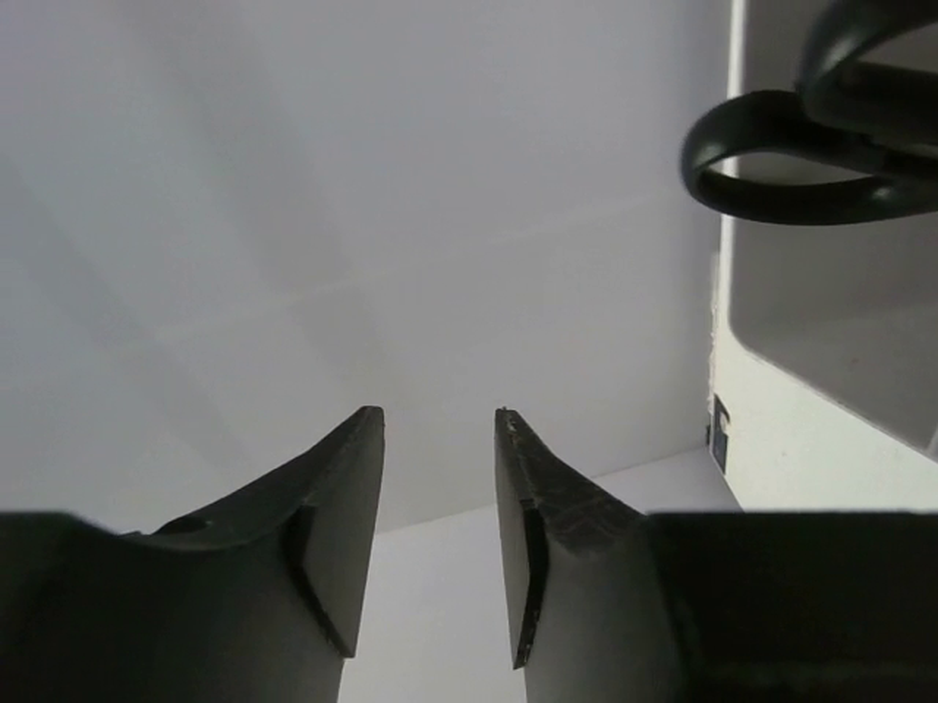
from the fingertips, is the black-handled scissors under 40 millimetres away
[A] Yes [B] No
B
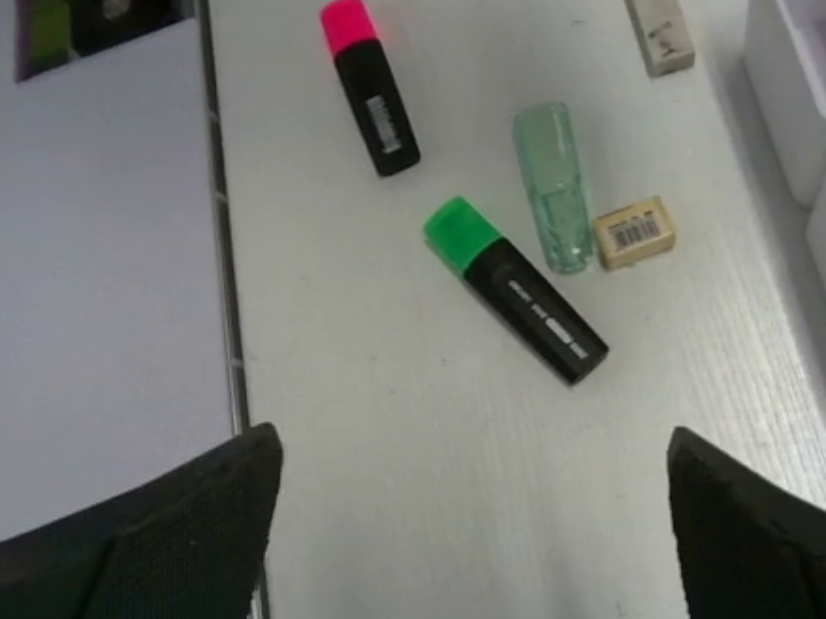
from the fingertips, is the pale eraser at (655, 12) under 100 millimetres away
[A] No [B] Yes
A
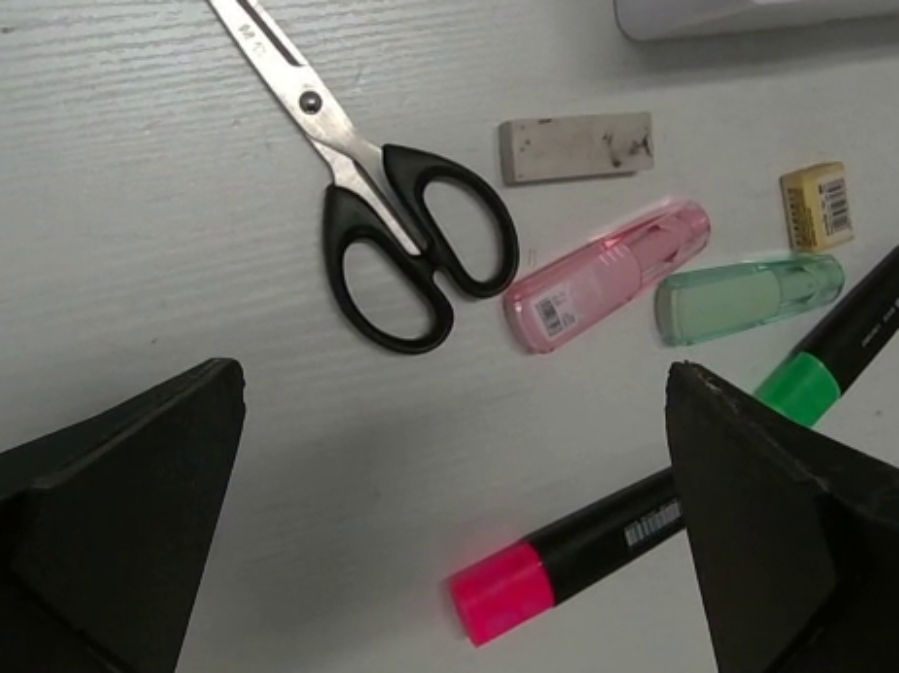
from the fingertips, is the grey eraser at (594, 144) under 300 millimetres away
[A] Yes [B] No
A
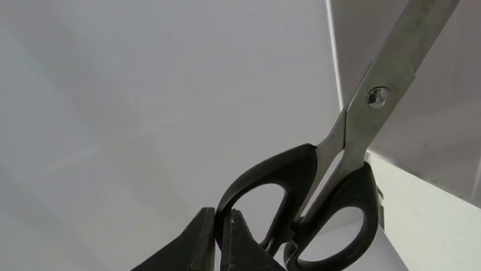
from the fingertips, is the scissors under 20 millimetres away
[A] Yes [B] No
B
